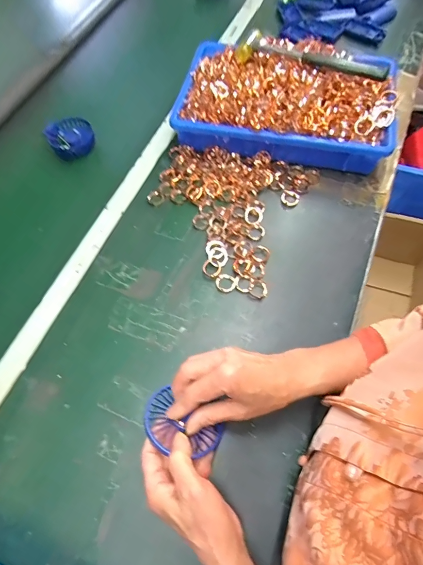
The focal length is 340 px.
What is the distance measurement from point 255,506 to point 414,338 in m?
0.254

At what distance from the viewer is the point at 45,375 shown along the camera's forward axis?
0.440 metres

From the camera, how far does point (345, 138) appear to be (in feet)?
1.864

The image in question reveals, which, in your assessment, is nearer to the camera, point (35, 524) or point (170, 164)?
point (35, 524)

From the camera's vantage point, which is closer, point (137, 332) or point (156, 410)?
point (156, 410)

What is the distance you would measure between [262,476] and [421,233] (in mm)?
724

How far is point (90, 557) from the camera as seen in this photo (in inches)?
13.59

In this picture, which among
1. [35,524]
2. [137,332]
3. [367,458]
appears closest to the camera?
[367,458]

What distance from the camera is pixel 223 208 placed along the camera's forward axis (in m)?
0.573

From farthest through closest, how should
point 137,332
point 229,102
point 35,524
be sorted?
1. point 229,102
2. point 137,332
3. point 35,524

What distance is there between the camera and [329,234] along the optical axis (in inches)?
22.32

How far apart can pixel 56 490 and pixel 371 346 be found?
39.1 cm

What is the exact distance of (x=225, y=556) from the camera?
28.2 cm

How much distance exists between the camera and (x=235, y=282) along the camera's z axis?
51.1cm

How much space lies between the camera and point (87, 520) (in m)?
0.361

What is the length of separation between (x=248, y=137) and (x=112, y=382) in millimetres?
443

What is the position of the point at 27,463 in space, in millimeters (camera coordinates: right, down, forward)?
(-222, 218, 384)

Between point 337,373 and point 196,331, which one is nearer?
point 337,373

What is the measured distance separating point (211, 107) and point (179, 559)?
63.8 cm

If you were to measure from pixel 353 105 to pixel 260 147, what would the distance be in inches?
6.12

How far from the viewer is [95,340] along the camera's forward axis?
46.8 cm

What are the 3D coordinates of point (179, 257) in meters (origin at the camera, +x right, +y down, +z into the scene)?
(-0.053, -0.037, 0.537)

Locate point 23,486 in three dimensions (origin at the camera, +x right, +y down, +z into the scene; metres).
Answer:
(-0.221, 0.239, 0.372)
